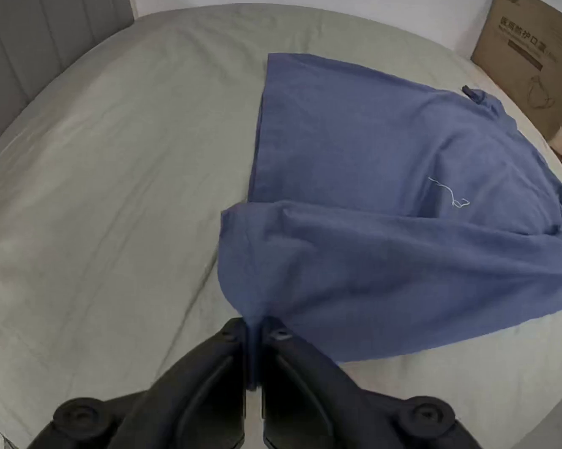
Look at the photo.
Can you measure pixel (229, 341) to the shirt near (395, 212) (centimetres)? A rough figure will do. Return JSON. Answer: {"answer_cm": 16}
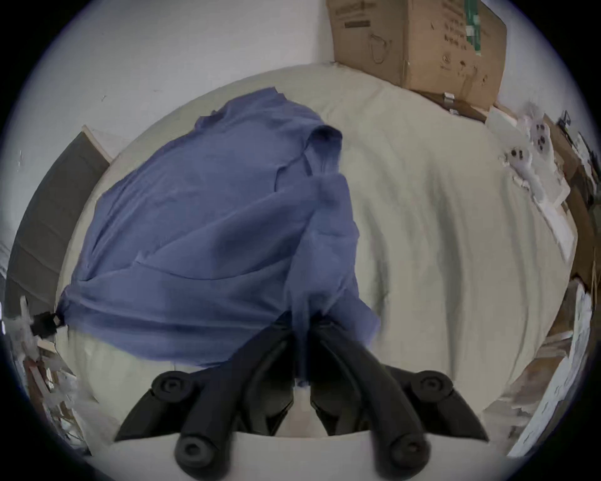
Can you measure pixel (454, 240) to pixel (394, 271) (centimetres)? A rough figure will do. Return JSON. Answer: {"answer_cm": 7}
